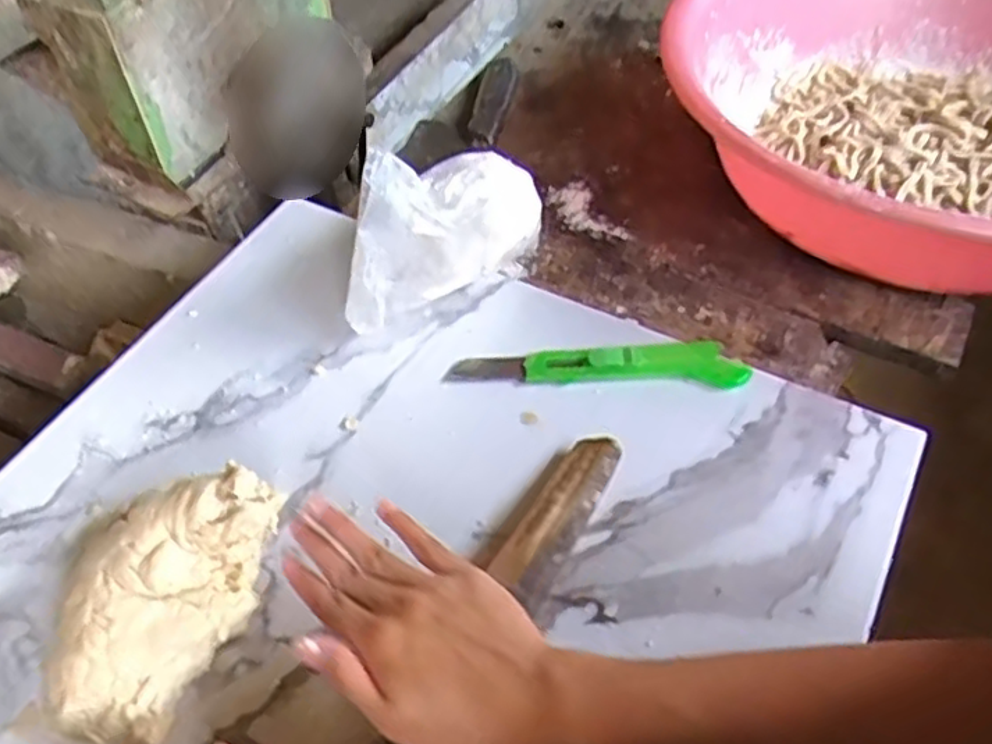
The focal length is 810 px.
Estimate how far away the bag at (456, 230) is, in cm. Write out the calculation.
Endpoints: (354, 238), (538, 238)
Real span ≈ 12.5 cm
Apparent span = 538 − 354 = 184 px
Distance from the camera = focal length × real span ÷ apparent span = 810 × 12.5 ÷ 184 = 55.0 cm
